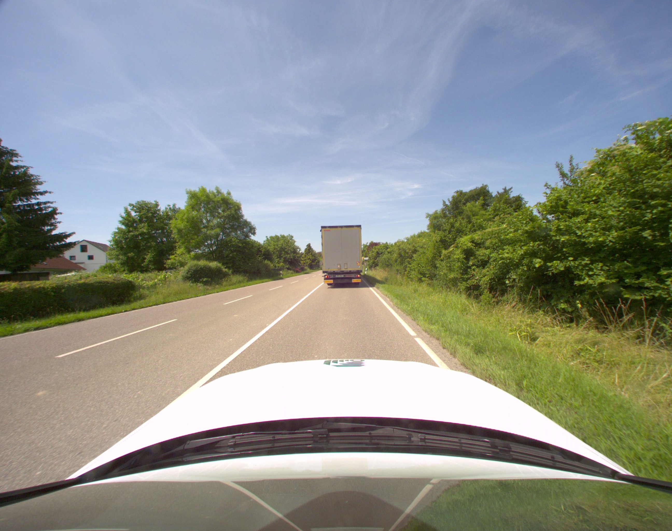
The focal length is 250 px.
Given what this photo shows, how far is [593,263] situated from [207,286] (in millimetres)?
21585

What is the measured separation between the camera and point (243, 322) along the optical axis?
22.4ft

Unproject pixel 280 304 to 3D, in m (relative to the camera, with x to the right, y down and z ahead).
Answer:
(-2.40, 1.58, 10.09)

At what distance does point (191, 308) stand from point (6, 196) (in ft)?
96.8

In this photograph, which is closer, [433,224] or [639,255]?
[639,255]

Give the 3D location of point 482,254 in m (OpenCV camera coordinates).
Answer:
(5.63, -0.37, 9.97)

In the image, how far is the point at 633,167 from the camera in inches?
175

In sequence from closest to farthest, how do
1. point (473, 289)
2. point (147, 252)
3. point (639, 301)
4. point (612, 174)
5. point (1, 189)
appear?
1. point (612, 174)
2. point (639, 301)
3. point (473, 289)
4. point (1, 189)
5. point (147, 252)

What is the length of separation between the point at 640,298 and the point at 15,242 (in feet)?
127

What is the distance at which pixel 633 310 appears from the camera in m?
5.33

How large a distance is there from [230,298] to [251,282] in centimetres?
1189

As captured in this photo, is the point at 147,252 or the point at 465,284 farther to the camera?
the point at 147,252

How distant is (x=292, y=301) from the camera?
1064cm

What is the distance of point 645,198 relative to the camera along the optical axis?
456cm

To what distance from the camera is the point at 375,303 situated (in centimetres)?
970

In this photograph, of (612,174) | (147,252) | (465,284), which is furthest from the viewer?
(147,252)

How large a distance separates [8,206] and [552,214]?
37.9 metres

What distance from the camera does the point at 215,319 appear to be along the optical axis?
7411 millimetres

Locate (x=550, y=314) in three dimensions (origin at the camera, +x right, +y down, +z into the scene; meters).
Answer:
(5.82, 1.39, 6.99)

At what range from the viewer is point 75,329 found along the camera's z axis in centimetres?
711

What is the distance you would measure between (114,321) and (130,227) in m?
47.8

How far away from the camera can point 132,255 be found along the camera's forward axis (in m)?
43.3

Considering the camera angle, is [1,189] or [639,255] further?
[1,189]
